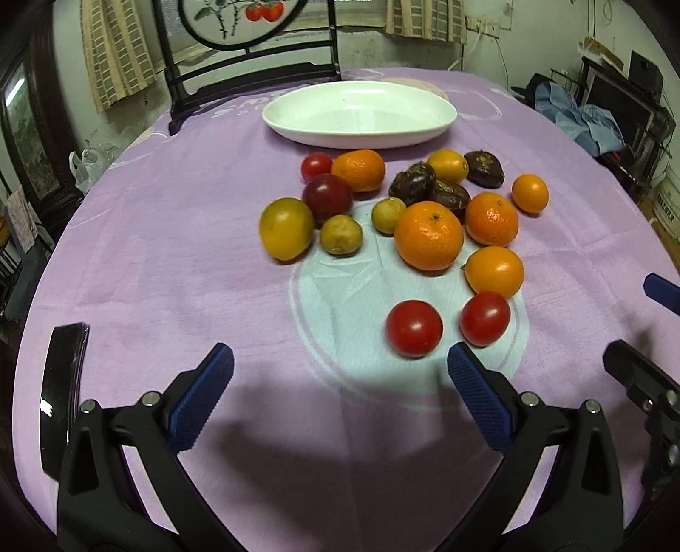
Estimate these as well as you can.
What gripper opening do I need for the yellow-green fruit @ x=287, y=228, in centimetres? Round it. About 4cm.
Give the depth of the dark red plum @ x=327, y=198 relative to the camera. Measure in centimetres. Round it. About 18cm.
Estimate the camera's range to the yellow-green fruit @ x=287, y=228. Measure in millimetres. About 160mm.
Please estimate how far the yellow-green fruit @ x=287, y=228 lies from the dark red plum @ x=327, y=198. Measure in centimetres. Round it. About 4cm.
